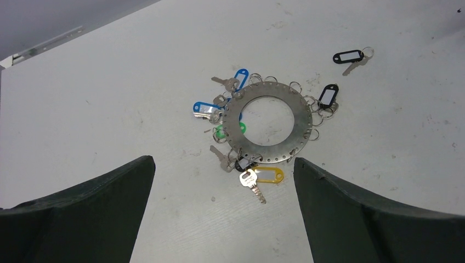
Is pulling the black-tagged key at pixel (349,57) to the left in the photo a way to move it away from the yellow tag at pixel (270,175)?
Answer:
no
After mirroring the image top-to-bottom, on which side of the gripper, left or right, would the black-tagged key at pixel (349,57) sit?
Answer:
right
